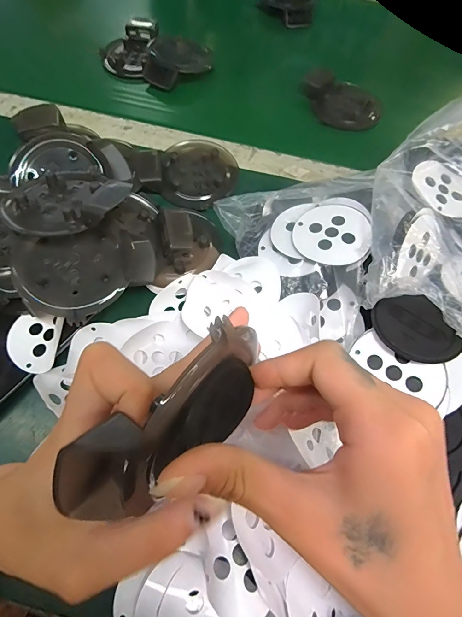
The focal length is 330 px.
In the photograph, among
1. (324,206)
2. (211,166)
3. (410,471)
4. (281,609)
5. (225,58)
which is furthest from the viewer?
(225,58)

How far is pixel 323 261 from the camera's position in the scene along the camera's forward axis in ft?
0.853

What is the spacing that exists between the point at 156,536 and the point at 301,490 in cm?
6.1

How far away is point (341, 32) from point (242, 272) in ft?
2.016

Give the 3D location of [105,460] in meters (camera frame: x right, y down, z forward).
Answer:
(-0.047, 0.056, 0.123)

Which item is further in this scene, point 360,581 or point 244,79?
point 244,79

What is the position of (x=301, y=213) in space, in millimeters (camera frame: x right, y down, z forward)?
(62, -84, 290)

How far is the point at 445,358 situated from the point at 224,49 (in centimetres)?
76.4

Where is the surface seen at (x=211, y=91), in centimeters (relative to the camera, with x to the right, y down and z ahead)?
(-4.8, -51.6, 76.8)

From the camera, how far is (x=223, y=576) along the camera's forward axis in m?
0.197

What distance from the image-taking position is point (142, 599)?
193 mm

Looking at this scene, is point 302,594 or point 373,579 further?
point 302,594

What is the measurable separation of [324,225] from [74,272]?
20.4 cm

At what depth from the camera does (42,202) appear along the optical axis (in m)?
0.254

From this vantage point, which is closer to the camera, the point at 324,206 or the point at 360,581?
the point at 360,581

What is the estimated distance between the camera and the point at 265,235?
0.960 feet

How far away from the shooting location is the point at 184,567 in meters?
0.204

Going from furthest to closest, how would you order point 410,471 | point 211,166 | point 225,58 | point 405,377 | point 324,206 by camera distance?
point 225,58
point 211,166
point 324,206
point 405,377
point 410,471

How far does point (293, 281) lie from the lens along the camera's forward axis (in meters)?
0.265

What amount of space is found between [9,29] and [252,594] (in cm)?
106.9

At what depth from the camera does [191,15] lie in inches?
24.99

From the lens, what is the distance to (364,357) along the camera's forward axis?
24.0cm

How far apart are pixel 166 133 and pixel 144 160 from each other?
0.071m
